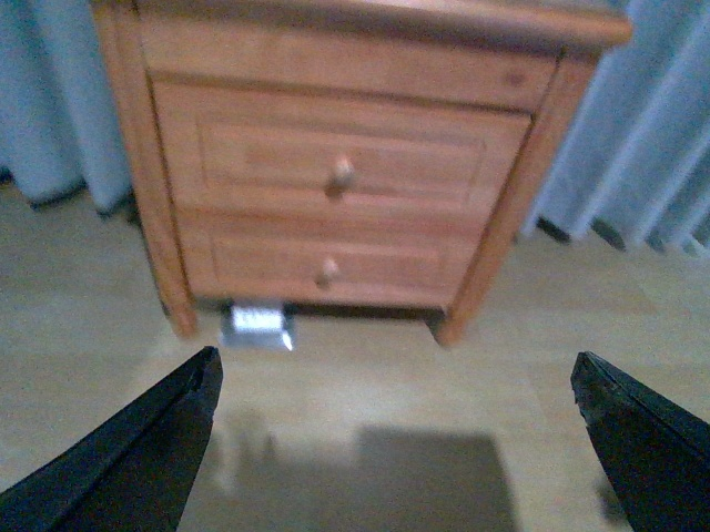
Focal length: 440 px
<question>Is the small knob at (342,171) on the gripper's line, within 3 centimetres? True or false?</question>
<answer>False</answer>
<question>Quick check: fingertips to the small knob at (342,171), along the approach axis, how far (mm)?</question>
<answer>386 millimetres or so.</answer>
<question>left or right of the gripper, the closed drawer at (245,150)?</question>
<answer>Left, I think.</answer>
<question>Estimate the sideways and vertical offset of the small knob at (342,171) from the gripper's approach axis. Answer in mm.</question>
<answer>Move 21 millimetres left and 74 millimetres down.</answer>
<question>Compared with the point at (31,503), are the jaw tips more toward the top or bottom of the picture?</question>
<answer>The jaw tips are closer to the top edge than the point at (31,503).</answer>
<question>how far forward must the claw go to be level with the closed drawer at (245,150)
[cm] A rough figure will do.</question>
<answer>38 centimetres ahead.</answer>
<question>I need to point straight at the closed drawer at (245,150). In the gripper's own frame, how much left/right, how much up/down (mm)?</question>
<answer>Move 119 millimetres left and 48 millimetres down.</answer>
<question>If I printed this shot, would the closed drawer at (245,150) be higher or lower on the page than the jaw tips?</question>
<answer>The closed drawer at (245,150) is higher in the shot.</answer>
